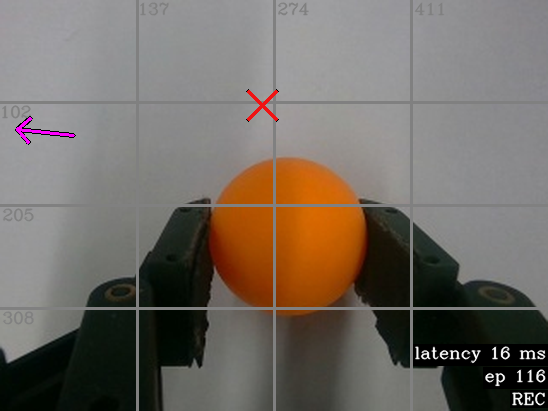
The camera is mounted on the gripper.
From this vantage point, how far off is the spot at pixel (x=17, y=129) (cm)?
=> 14.7
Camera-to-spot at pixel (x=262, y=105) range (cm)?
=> 13.7
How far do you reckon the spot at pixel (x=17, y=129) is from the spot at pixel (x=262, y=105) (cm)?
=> 10.3
